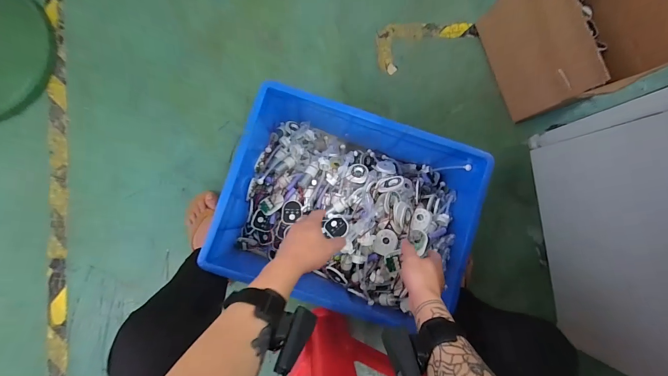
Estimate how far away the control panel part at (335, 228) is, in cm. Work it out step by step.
Edge pixels: (322, 227), (348, 227)
Actual size ≈ 6.0 cm
Size in the image = 348 - 322 = 26 px
Focal length ≈ 300 px
Depth = focal length * actual size / size in the image = 300 * 6.0 / 26 = 69.2 cm
